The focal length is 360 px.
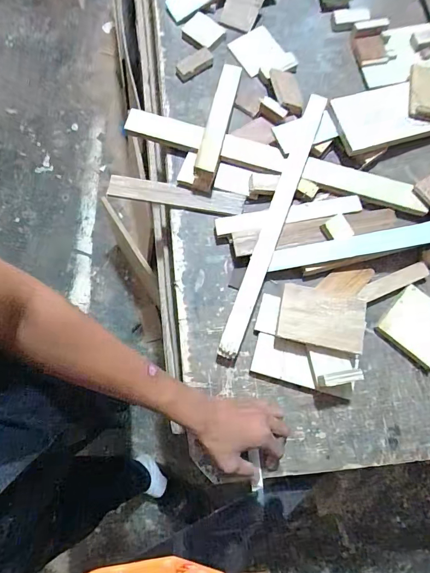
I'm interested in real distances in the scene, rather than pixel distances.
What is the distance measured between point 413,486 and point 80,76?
7.374ft

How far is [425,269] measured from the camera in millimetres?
584

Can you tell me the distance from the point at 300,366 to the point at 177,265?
25.1 centimetres

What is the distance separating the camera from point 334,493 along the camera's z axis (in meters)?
1.307

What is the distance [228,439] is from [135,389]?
0.143 meters

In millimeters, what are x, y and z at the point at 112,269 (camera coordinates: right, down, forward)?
(-415, -68, 1460)

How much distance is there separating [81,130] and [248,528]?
5.778 feet

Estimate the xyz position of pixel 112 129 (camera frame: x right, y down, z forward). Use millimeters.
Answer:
(-456, -697, 1603)

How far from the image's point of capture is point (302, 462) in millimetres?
529

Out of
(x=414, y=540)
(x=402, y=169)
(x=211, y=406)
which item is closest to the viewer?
(x=211, y=406)

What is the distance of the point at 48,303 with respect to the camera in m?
0.345

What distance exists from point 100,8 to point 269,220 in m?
1.788

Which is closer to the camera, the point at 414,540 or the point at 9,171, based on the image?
the point at 414,540

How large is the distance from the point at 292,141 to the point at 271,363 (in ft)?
1.194

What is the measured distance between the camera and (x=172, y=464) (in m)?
1.341

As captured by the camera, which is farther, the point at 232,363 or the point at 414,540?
the point at 414,540

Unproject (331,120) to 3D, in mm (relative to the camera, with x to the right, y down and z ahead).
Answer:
(198, -281, 611)

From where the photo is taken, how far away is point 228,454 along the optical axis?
46.2 cm

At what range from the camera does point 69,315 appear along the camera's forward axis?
0.361 meters

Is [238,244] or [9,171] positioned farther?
[9,171]

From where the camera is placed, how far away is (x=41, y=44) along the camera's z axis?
5.785ft

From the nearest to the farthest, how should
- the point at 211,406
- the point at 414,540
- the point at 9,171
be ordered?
the point at 211,406
the point at 414,540
the point at 9,171

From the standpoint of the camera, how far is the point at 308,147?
60.1 cm
